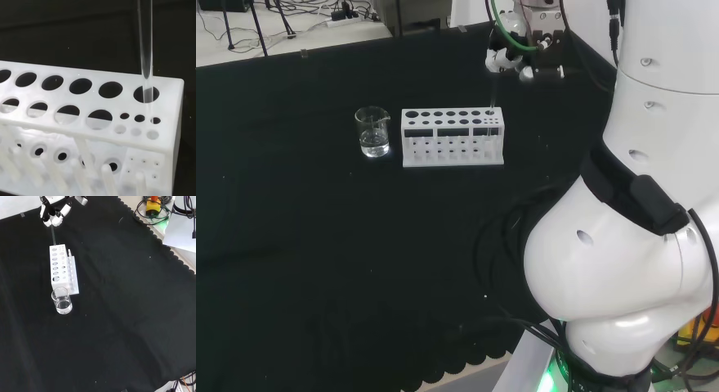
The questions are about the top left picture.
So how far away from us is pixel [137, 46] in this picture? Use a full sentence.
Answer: Pixel [137, 46] sits 41 cm from the camera.
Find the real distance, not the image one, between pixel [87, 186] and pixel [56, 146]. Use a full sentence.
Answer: The 3D distance between pixel [87, 186] and pixel [56, 146] comes to 7 cm.
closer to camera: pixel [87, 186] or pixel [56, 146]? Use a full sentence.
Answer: Between pixel [87, 186] and pixel [56, 146], the one more in the foreground is pixel [87, 186].
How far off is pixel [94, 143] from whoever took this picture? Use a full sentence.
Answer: From where the picture was taken, pixel [94, 143] is about 31 cm away.
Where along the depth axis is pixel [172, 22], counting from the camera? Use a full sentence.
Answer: Along the camera's viewing axis, pixel [172, 22] is 44 cm out.
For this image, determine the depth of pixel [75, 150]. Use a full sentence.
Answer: Pixel [75, 150] lies at roughly 31 cm from the camera.
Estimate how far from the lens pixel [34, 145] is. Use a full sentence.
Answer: In camera coordinates, pixel [34, 145] has a depth of 33 cm.
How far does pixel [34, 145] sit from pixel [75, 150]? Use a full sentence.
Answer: The Euclidean distance from pixel [75, 150] to pixel [34, 145] measures 5 cm.
